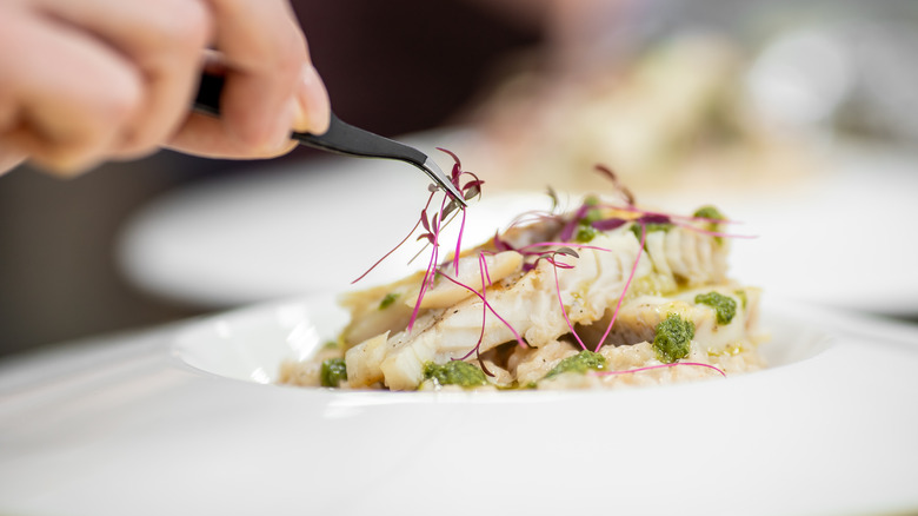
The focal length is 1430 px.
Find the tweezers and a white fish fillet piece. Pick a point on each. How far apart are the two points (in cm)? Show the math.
Tweezers: pixel (340, 139), depth ≈ 34.7 cm
White fish fillet piece: pixel (541, 299), depth ≈ 37.8 cm
Gap across the image ≈ 6.4 cm
Depth gap = 37.8 − 34.7 = 3.1 cm
Total distance = √(gap across the image² + depth gap²) = √(6.4² + 3.1²) = 7.1 cm
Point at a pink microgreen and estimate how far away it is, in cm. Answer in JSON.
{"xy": [626, 286], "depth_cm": 39.3}
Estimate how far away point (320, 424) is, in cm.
32.0
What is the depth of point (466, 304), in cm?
37.9
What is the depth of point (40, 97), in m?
0.278
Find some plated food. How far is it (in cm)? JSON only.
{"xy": [556, 309], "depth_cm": 38.0}
